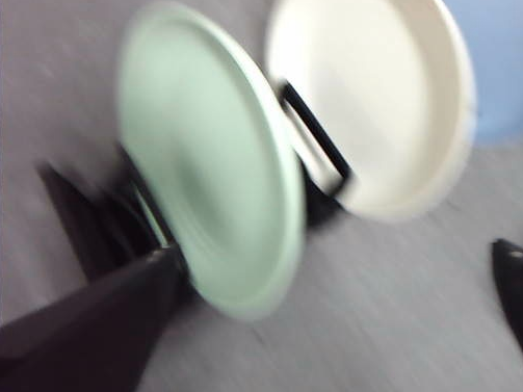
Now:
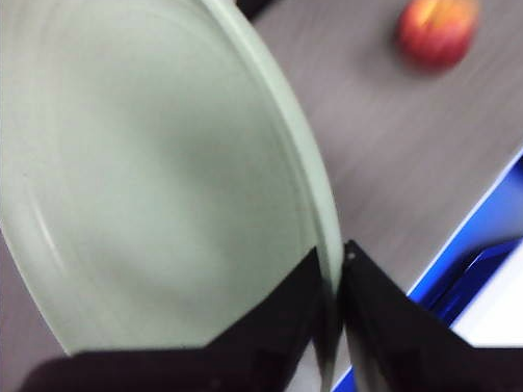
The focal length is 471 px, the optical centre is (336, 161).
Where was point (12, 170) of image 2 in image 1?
out of view
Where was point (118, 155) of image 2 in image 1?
out of view
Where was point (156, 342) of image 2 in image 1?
out of view
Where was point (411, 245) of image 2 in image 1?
out of view
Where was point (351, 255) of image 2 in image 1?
on the gripper
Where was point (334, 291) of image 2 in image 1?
on the gripper
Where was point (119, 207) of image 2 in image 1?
out of view
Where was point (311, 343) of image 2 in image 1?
on the gripper
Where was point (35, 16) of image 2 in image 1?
out of view
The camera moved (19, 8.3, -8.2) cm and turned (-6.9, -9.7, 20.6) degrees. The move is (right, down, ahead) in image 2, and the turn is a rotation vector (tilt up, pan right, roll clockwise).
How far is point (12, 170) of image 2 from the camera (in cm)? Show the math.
Same point in image 1: out of view, so can't triangulate
Depth ≈ 19.8 cm
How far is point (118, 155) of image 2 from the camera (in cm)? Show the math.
Same point in image 1: out of view, so can't triangulate
Depth ≈ 17.3 cm
